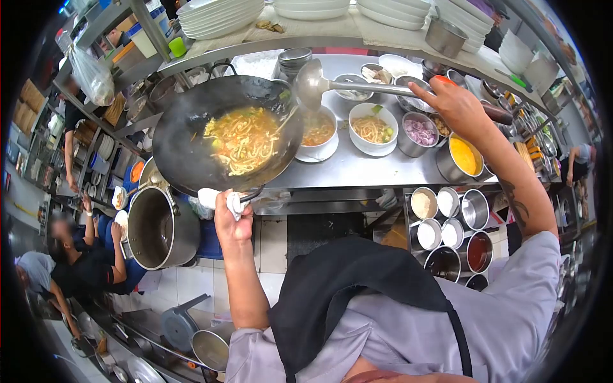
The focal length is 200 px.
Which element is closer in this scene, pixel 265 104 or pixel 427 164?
pixel 265 104

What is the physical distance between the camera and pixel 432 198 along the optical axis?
26.70 inches

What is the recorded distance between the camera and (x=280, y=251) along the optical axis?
4.563 ft

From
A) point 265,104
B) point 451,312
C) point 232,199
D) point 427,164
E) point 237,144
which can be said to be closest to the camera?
point 451,312

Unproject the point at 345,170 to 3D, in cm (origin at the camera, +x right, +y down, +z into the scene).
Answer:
(13.9, -6.3, 71.3)

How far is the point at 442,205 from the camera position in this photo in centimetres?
65.4

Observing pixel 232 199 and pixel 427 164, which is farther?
pixel 427 164

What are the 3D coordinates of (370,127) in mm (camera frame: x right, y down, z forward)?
(235, -223, 683)

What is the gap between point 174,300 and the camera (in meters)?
1.252

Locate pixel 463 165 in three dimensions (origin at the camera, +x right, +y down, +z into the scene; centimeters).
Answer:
(61.8, -8.6, 59.8)

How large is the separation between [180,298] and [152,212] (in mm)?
1005

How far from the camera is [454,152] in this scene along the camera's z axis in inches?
24.56

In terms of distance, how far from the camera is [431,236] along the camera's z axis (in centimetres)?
64.1

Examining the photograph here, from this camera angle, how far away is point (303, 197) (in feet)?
3.428

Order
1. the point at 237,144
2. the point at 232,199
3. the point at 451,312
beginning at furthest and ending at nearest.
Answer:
the point at 237,144 > the point at 232,199 > the point at 451,312

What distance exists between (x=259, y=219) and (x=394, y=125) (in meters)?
1.135

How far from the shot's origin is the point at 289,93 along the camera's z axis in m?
0.555

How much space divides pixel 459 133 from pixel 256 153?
0.500 m

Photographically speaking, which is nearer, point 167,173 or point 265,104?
point 167,173

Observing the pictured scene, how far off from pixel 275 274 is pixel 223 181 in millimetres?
1042

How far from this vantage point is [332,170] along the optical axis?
2.340 feet

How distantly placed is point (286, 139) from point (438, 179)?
62.7 cm

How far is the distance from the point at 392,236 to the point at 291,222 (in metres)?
0.734
